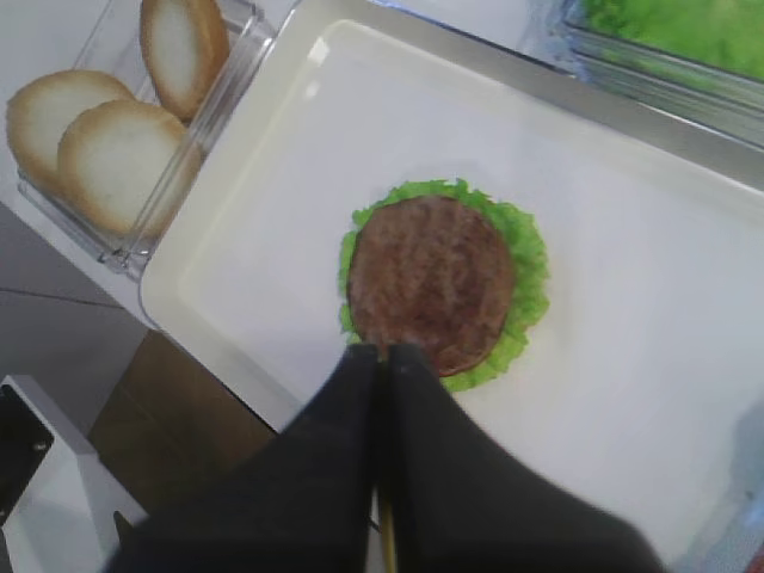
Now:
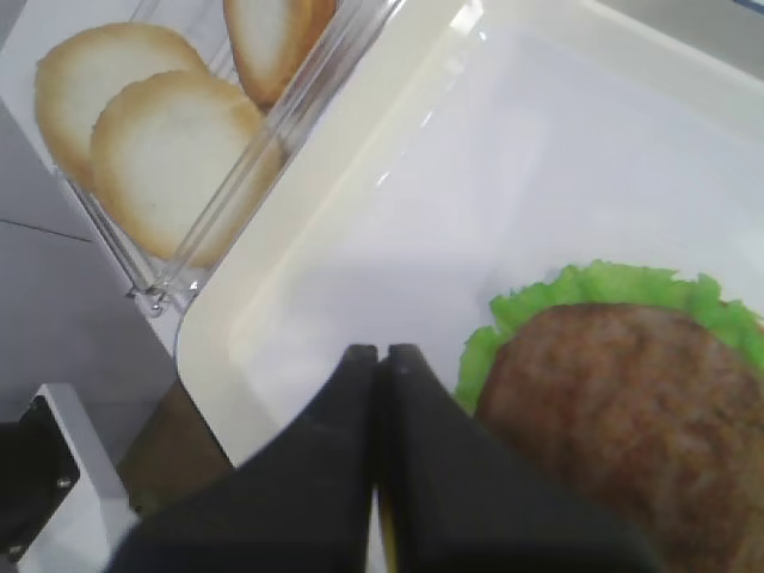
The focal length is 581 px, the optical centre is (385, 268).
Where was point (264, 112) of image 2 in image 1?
[186, 124]
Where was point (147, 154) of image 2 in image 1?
[103, 159]
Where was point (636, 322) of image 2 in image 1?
[423, 203]
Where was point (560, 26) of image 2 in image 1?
[375, 52]
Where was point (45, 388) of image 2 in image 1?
[10, 379]
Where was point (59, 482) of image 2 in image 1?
[35, 446]
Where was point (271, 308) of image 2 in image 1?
[208, 261]
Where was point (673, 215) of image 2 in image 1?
[449, 155]
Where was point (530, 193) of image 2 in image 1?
[371, 155]
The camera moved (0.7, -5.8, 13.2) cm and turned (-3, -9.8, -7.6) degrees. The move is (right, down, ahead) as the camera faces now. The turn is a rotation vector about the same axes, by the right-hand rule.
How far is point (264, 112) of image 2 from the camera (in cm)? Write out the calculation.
Match in image 1: (186, 124)
Lens distortion: small
Without the rotation = (186, 124) rotated by (3, 9.8, 7.6) degrees = (311, 80)
Disparity in x = 311 - 264 = 47 px
Pixels from centre = 311 - 385 = -74 px
Depth = (focal length * move right - pixels from centre * move ahead) / disparity = (581 * 0.7 - (-74) * 13.2) / 47 = (406.7 - (-976.8)) / 47 = 1383.5 / 47 = 29.4 cm
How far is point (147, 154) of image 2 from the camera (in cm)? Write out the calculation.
Match in image 1: (103, 159)
Lens distortion: small
Without the rotation = (103, 159) rotated by (3, 9.8, 7.6) degrees = (232, 107)
Disparity in x = 232 - 147 = 85 px
Pixels from centre = 232 - 385 = -153 px
Depth = (focal length * move right - pixels from centre * move ahead) / disparity = (581 * 0.7 - (-153) * 13.2) / 85 = (406.7 - (-2019.6)) / 85 = 2426.3 / 85 = 28.5 cm
